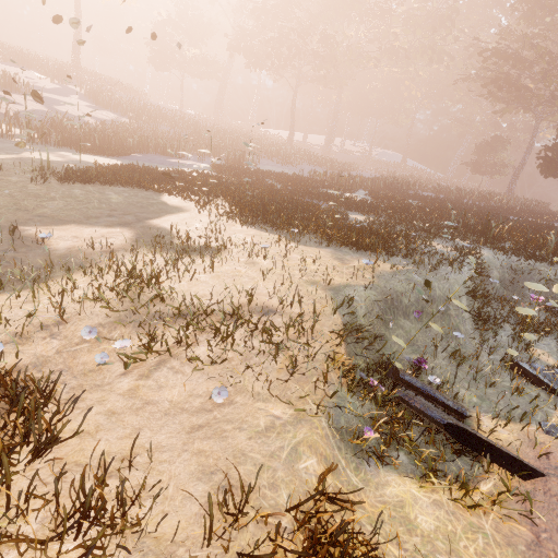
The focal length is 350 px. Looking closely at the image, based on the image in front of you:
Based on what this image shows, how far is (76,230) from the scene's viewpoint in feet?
29.5

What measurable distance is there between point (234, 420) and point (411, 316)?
471 centimetres

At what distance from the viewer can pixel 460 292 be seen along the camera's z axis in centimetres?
788

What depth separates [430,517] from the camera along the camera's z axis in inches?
142

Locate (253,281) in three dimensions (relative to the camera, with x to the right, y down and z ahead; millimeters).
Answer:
(-463, 55, 6838)

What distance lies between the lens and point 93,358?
509 cm

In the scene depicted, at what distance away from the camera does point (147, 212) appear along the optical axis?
1072cm

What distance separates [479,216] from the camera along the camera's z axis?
18725 mm

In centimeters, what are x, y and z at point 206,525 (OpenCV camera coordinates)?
(-61, 214, 302)

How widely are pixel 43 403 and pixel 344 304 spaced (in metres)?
4.46

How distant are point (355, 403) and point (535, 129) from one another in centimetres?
4826

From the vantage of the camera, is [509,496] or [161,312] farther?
[161,312]

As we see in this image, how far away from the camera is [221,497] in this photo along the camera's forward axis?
3.27 metres

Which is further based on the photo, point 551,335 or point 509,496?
point 551,335

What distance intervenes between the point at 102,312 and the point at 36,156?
13.9m

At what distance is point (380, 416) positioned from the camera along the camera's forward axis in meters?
4.52

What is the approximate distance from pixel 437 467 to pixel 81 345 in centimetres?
508

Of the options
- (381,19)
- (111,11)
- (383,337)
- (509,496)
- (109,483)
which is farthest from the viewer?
(111,11)

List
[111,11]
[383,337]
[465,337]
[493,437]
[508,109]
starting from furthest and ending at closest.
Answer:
[111,11] > [508,109] > [465,337] > [383,337] > [493,437]

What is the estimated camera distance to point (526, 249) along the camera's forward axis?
1260 centimetres

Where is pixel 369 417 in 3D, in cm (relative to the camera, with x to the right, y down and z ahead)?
(117, 178, 435)

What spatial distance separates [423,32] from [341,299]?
54317 millimetres

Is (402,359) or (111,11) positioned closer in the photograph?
(402,359)
